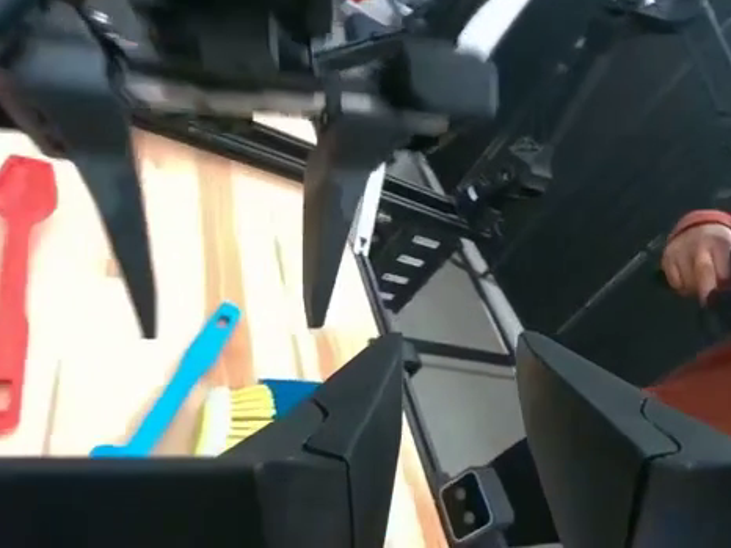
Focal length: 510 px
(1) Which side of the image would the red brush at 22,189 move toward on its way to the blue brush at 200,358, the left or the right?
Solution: right
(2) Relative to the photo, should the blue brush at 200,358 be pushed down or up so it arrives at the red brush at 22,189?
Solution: up
